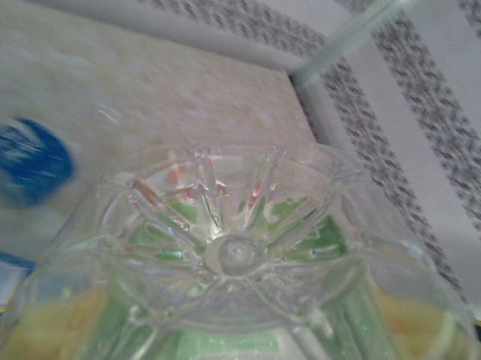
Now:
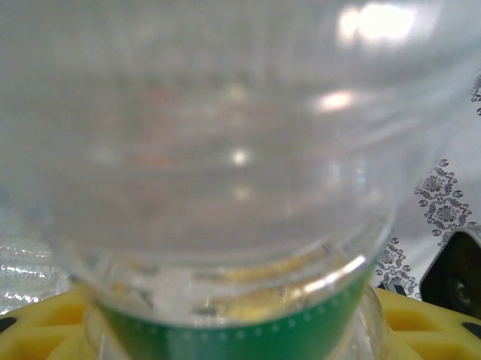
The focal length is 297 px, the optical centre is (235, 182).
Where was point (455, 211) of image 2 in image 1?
out of view
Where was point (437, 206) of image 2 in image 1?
out of view
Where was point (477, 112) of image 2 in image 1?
out of view
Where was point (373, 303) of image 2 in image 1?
on the gripper
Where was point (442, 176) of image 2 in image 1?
out of view
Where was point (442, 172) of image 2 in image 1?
out of view
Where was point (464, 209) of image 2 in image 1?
out of view
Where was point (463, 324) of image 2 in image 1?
on the gripper
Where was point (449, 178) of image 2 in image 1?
out of view
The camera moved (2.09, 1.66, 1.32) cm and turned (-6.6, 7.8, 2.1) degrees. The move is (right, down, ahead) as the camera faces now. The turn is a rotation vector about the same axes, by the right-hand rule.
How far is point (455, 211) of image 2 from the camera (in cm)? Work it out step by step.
Same point in image 1: out of view, so can't triangulate
Depth by eye ~ 51.8 cm
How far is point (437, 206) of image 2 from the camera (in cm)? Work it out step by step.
Same point in image 1: out of view, so can't triangulate
Depth by eye ~ 53.4 cm
